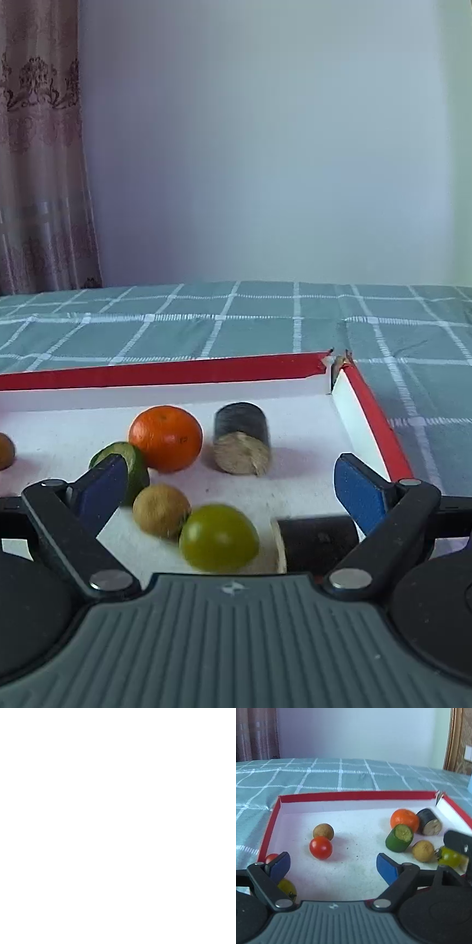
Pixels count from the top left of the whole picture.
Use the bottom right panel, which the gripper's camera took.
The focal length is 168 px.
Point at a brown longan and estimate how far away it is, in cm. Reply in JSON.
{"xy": [323, 831], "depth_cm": 21.1}
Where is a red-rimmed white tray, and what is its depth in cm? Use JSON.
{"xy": [275, 816], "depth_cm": 23.5}
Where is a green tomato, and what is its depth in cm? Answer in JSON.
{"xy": [448, 857], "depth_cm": 16.6}
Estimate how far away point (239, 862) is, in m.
0.184
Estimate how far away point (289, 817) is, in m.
0.273
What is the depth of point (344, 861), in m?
0.197
